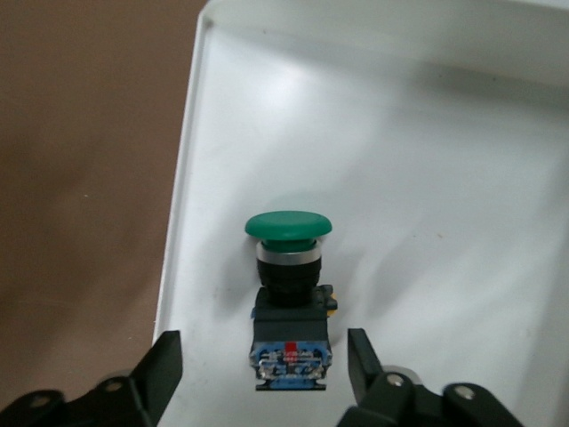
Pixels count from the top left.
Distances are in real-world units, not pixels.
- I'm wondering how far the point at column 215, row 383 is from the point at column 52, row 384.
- About 5.6 inches
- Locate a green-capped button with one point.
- column 287, row 294
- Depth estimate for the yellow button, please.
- Not in frame
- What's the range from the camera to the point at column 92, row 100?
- About 9.3 inches
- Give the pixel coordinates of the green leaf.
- Not in view
